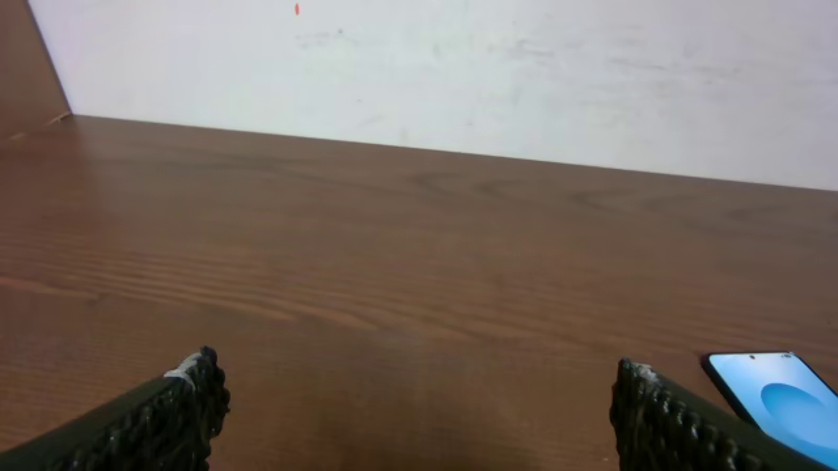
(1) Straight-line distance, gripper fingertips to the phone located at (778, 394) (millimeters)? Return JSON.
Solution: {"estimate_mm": 318}
